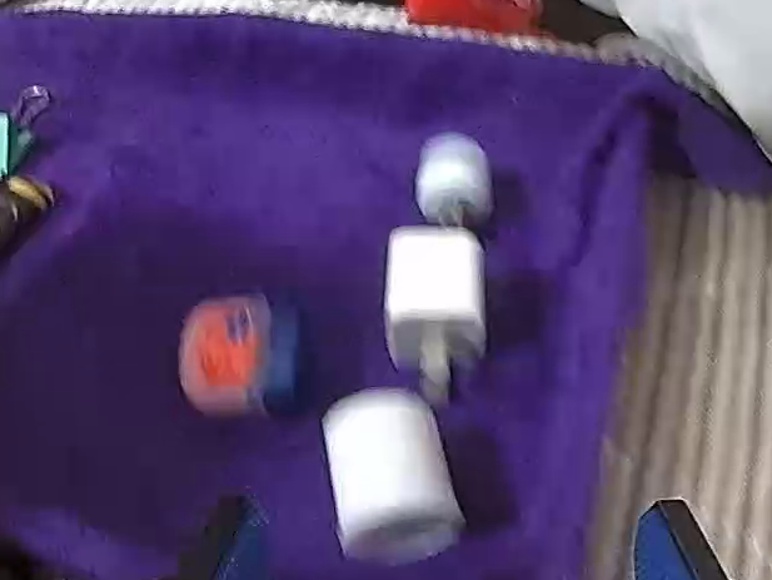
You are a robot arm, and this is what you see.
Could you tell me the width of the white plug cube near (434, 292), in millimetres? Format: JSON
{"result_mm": 26}
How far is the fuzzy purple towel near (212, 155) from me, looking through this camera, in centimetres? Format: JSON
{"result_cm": 28.1}
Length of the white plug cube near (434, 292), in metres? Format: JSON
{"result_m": 0.049}
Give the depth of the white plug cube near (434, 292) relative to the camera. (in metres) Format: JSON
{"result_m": 0.207}
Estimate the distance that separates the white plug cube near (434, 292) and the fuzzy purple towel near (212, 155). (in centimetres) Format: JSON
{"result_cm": 12.7}
